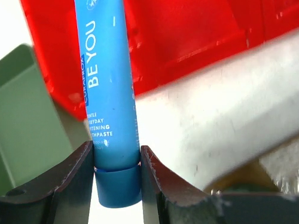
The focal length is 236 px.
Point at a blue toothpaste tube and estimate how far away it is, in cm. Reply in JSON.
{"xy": [105, 66], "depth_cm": 13.5}
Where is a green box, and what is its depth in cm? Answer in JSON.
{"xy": [6, 119], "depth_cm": 41.3}
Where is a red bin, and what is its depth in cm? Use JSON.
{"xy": [191, 30], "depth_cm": 29.5}
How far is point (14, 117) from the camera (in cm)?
40.7
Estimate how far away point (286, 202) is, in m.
0.03
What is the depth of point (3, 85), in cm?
40.9
